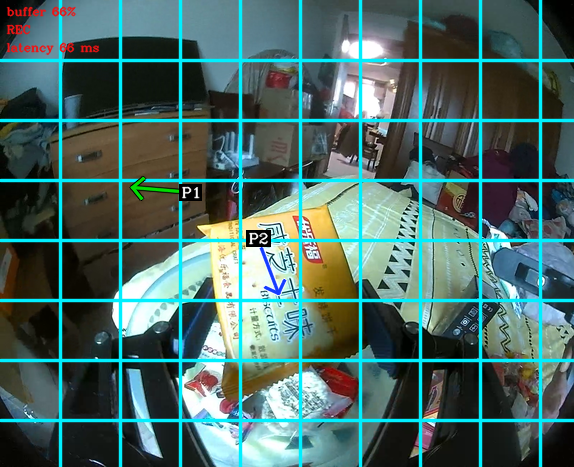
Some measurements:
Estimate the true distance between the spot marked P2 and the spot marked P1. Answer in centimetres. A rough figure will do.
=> 94 centimeters.
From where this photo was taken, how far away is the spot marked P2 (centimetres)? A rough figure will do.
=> 9 centimeters.
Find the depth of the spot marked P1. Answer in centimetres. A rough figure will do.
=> 76 centimeters.
